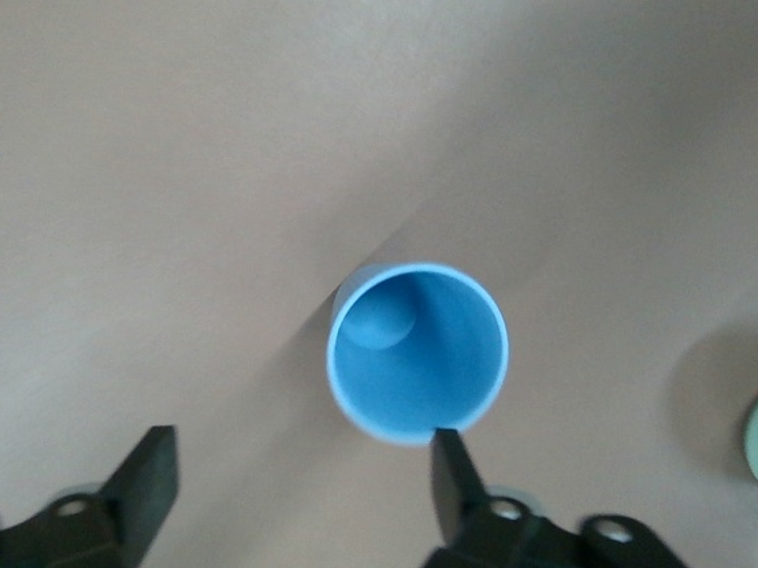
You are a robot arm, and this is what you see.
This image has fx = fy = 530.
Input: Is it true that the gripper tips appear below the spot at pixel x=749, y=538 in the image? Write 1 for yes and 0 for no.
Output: 0.
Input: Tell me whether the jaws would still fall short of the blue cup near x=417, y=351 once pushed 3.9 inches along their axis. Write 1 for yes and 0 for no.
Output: 1
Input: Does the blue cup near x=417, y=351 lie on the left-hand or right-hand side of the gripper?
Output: Right for the blue cup near x=417, y=351.
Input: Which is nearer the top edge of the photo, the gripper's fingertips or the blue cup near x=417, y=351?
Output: The blue cup near x=417, y=351 is closer to the top edge than the gripper's fingertips.
